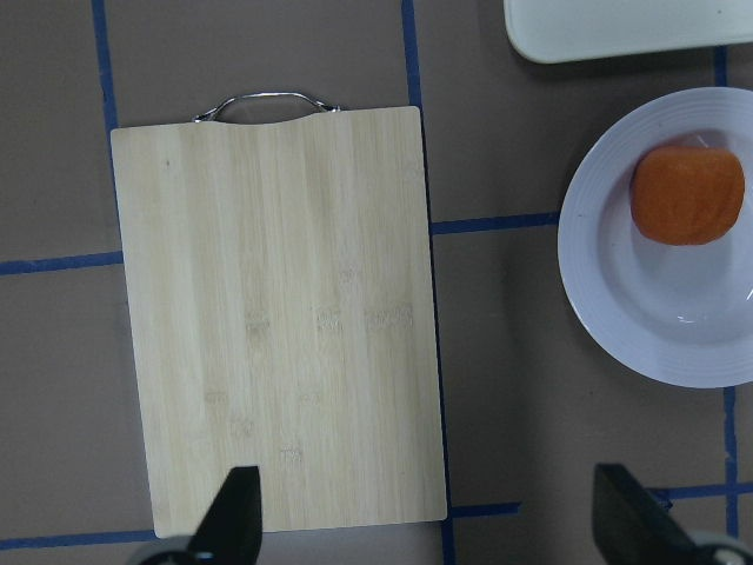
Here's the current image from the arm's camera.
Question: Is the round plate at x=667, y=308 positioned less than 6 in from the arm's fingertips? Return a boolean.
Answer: False

